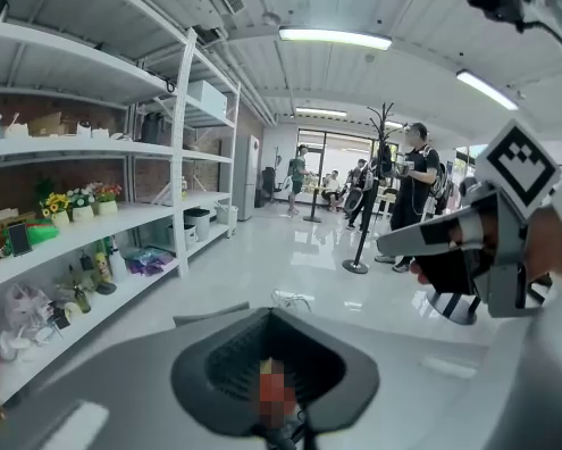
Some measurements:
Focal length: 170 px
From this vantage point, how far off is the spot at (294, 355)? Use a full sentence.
The spot at (294, 355) appears at a camera distance of 0.08 m.
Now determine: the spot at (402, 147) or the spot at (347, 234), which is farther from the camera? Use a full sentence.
In terms of distance to the camera, between the spot at (402, 147) and the spot at (347, 234) the larger belongs to the spot at (402, 147).
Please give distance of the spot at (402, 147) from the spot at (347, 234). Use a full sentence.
Measured point to point, the spot at (402, 147) and the spot at (347, 234) are 4.40 m apart.
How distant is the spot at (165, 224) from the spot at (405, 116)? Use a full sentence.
The direct distance between the spot at (405, 116) and the spot at (165, 224) works out to 4.82 m.
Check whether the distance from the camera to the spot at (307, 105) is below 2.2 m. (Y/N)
N
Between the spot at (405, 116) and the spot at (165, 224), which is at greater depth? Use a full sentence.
As for the spot at (405, 116) and the spot at (165, 224), the farther away is the spot at (405, 116).
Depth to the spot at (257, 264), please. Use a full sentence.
The z-distance from the camera to the spot at (257, 264) is 1.63 m.
